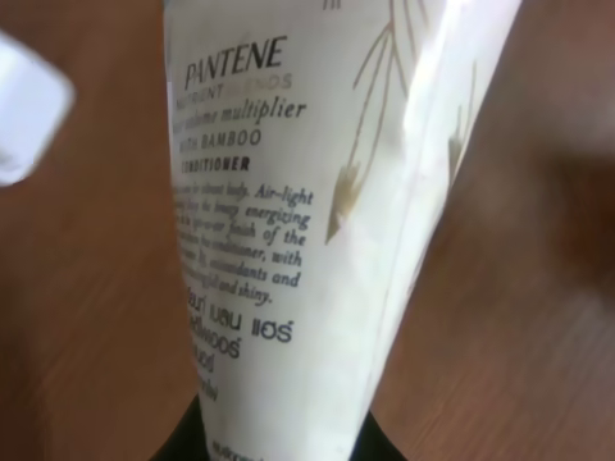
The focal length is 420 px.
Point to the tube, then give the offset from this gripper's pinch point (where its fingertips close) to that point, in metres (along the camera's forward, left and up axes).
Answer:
[292, 218], offset (-0.033, -0.005, 0.036)

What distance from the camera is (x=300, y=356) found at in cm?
6.4

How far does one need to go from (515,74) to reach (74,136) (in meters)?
0.334

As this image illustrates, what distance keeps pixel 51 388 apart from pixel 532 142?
39.1cm

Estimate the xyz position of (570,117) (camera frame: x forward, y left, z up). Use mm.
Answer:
(309, -189, 82)

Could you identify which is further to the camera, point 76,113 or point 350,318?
point 76,113

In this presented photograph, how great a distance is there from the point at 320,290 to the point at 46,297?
30.8 cm

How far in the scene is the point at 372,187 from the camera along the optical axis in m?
0.062

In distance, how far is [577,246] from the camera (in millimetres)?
300

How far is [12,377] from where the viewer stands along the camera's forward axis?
29.0cm

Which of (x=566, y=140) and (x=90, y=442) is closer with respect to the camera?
(x=90, y=442)

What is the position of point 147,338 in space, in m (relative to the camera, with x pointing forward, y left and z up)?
(0.293, 0.116, -0.078)

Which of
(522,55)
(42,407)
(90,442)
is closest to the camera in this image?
(90,442)

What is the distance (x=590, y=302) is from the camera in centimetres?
29.6

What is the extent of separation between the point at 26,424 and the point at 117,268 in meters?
0.131

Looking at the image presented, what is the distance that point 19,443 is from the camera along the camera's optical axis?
0.938 feet

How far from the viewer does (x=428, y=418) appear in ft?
0.231

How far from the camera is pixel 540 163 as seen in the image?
30.6 cm
